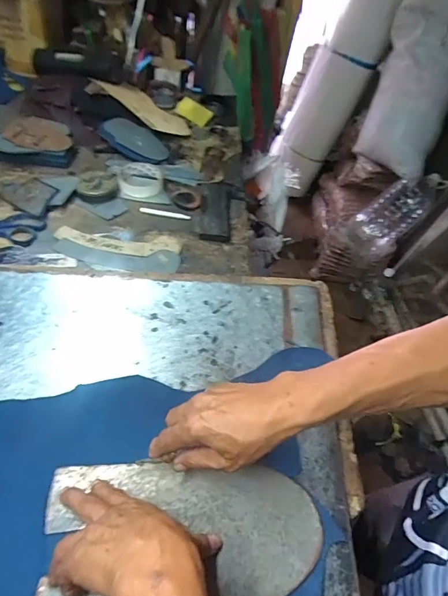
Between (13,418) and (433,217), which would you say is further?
(433,217)

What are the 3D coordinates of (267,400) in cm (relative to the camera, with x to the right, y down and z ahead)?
(3.9, 9.1, 34.3)

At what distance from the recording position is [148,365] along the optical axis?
49.3 centimetres

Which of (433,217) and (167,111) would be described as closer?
(167,111)

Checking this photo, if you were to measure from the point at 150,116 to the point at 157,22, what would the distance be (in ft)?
2.206

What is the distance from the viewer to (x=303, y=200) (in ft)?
7.263

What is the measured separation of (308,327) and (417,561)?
0.289m

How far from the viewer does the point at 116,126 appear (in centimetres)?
86.1

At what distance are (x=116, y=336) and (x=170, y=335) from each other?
7.1cm

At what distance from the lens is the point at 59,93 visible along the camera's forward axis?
0.864 m

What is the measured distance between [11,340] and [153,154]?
1.738 feet

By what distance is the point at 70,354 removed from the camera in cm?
49.6

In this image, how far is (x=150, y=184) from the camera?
0.758m

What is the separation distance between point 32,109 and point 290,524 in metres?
0.933

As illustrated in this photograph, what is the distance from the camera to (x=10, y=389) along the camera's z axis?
17.94 inches

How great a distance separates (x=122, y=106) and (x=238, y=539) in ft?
2.896

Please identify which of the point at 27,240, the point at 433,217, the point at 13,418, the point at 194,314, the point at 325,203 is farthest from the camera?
the point at 325,203

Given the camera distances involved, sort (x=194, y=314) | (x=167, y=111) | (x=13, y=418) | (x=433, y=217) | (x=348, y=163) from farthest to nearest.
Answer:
(x=348, y=163), (x=433, y=217), (x=167, y=111), (x=194, y=314), (x=13, y=418)

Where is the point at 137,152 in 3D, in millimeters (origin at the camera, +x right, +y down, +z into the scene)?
(-187, -317, 840)

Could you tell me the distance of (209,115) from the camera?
984 millimetres

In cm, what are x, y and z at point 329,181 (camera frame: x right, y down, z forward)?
(56.6, -62.1, 206.5)

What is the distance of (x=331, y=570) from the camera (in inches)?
14.49

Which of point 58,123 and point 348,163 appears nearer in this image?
point 58,123
